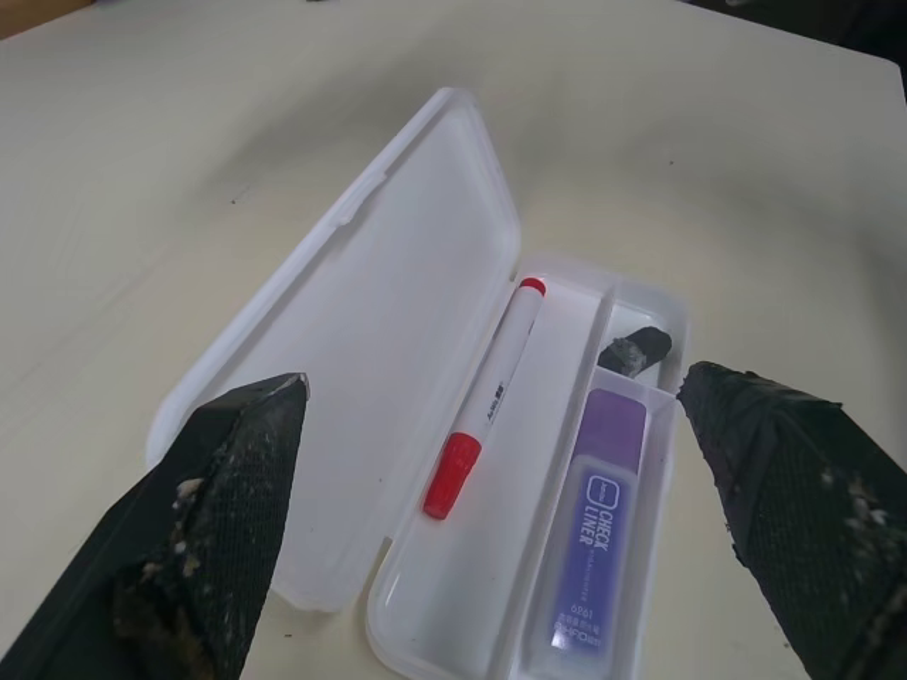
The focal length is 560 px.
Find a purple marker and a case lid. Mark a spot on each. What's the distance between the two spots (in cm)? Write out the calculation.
Purple marker: pixel (571, 638), depth ≈ 17.6 cm
Case lid: pixel (394, 241), depth ≈ 20.7 cm
Offset in the image plane ≈ 14.4 cm
Depth offset = 20.7 - 17.6 = 3.1 cm
Total distance = √(offset in the image plane² + depth offset²) = √(14.4² + 3.1²) = 14.7 cm
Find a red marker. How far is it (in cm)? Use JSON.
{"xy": [461, 452], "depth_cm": 21.3}
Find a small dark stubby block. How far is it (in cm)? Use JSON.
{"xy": [216, 509], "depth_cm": 6.5}
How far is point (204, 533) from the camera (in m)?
0.062
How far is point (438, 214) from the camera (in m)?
0.233
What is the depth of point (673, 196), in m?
0.348
